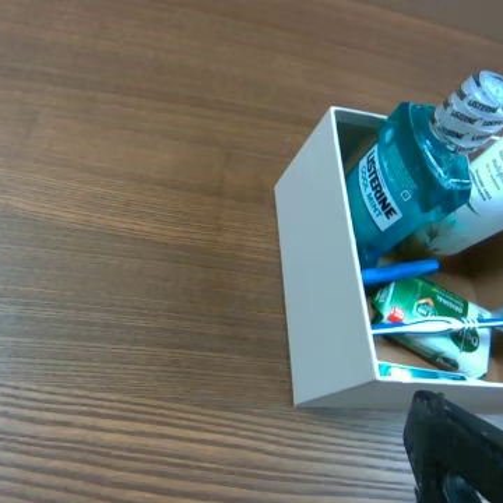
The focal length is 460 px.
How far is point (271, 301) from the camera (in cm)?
35.0
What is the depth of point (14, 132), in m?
0.37
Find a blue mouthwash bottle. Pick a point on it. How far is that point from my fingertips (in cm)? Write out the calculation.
Where the fingertips would meet: at (185, 413), depth: about 9.5 cm
Blue mouthwash bottle: at (408, 183), depth: about 27.5 cm
Forward = object depth - fingertip depth = 27.5 - 9.5 = 18.0 cm
Right of the fingertips: about 13.4 cm
Down from the fingertips: about -7.6 cm
Total distance = sqrt(forward^2 + right^2 + down^2) = sqrt(18.0^2 + 13.4^2 + (-7.6)^2) = 23.7 cm
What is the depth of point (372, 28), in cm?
54.2
